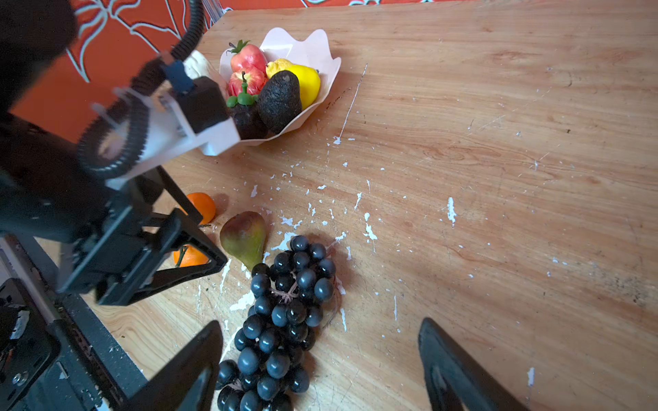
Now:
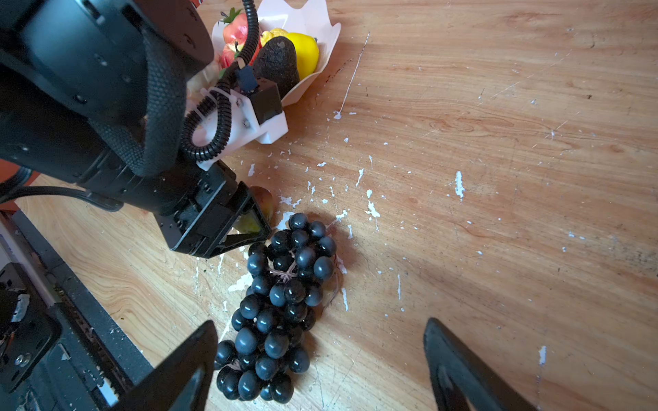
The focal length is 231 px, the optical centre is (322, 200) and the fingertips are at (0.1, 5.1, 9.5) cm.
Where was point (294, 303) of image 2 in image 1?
[296, 324]
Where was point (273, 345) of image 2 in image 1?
[275, 365]
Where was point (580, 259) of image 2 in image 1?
[563, 284]
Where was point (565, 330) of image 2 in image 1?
[551, 352]
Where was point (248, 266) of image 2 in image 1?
[252, 286]
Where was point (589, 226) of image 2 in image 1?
[571, 252]
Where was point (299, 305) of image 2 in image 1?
[299, 326]
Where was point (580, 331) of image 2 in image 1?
[565, 353]
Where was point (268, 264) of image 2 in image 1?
[270, 285]
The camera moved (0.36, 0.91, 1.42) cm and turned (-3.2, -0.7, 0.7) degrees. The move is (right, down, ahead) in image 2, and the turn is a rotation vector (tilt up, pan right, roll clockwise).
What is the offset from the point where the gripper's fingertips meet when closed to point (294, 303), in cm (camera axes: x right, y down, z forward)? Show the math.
Match in image 1: (296, 324)
Lens distortion: small
Corrected for the turn = (296, 324) rotated by (3.2, 0.7, -0.7) degrees = (301, 308)
Disparity in x = 301 − 294 = 7 px, too small to triangulate
Estimated depth ≈ 19.0 cm
Right of the camera ≈ -2.2 cm
Down from the camera ≈ 8.0 cm
From the fingertips = (right, down, depth) − fingertips = (-2.2, 8.0, 19.0) − (0.1, 5.1, 9.5) = (-2.3, 2.9, 9.5) cm
Would closing now pinch that exact spot? no
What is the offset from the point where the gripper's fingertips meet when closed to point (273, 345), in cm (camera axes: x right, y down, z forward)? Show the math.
Match in image 1: (275, 365)
Lens distortion: small
Corrected for the turn = (275, 365) rotated by (3.2, 0.7, -0.7) degrees = (281, 346)
Disparity in x = 281 − 273 = 8 px, too small to triangulate
Estimated depth ≈ 17.3 cm
Right of the camera ≈ -3.7 cm
Down from the camera ≈ 10.2 cm
From the fingertips = (right, down, depth) − fingertips = (-3.7, 10.2, 17.3) − (0.1, 5.1, 9.5) = (-3.8, 5.1, 7.8) cm
Would closing now pinch that exact spot? no
